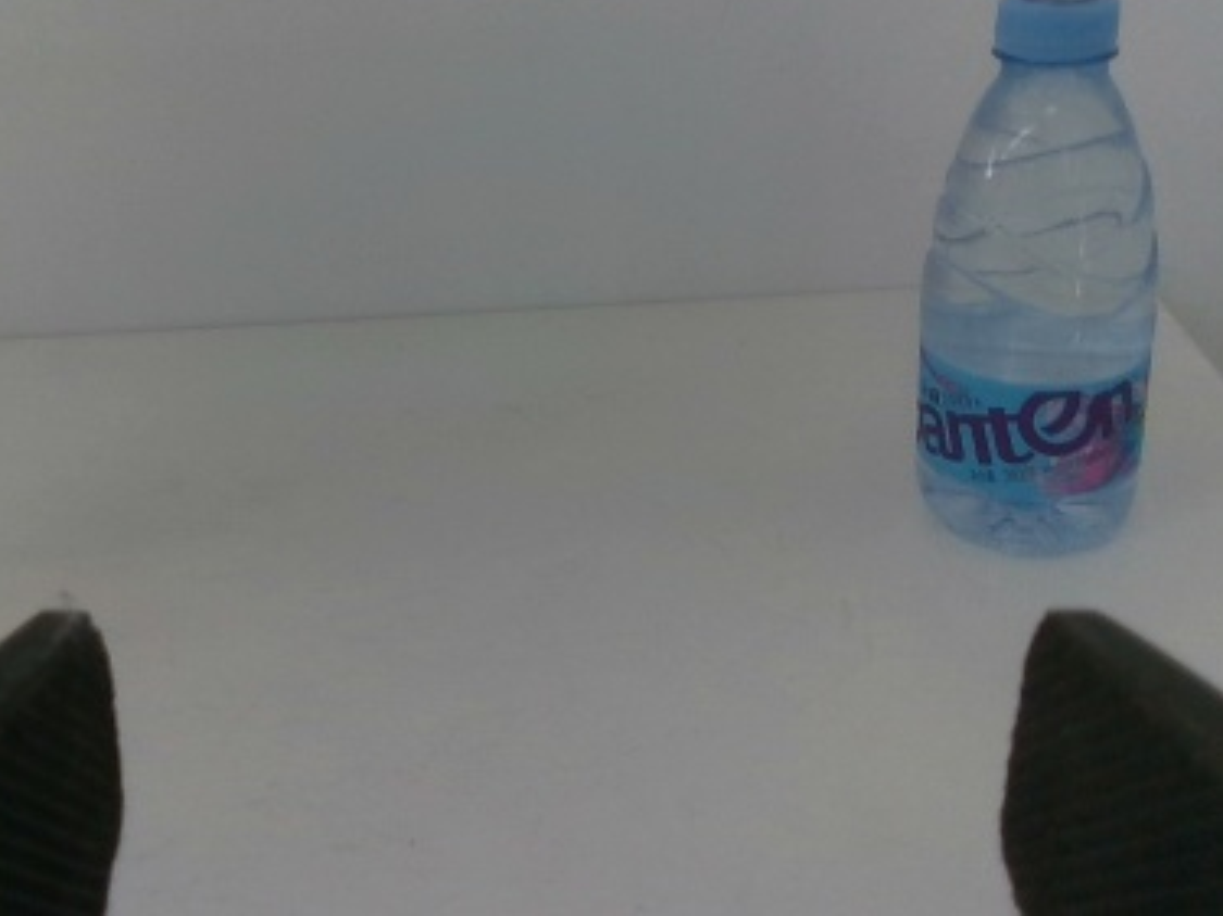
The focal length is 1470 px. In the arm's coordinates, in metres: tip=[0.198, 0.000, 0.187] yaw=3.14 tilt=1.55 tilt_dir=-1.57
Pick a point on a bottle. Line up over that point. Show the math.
Bottle: at (1041, 278)
Going straight down, the gripper lands: below the image
Offset right in the image: about 0.142 m
Offset up in the image: about 0.296 m
Image right, in the arm's axes = (cos(yaw), sin(yaw)) = (cos(3.14), sin(3.14)) = (-1.000, 0.002)
Image up, in the arm's axes = (-sin(yaw), cos(yaw)) = (-0.002, -1.000)
Move = offset right * image right + offset up * image up = 0.142 * (-1.000, 0.002) + 0.296 * (-0.002, -1.000) = (-0.143, -0.296) m
Target = tip + move = (0.198, 0.000) + (-0.143, -0.296) = (0.055, -0.296) m
Distance to move = sqrt((-0.143)^2 + (-0.296)^2) = 0.329 m
Lined up already (within 0.02 m)? 0.329 >= 0.02, so no
